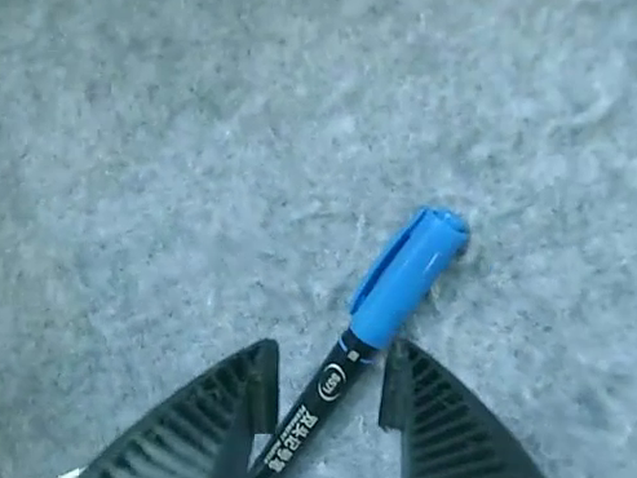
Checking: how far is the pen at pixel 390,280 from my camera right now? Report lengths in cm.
16 centimetres

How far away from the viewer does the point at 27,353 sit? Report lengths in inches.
9 inches

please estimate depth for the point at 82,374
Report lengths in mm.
223 millimetres

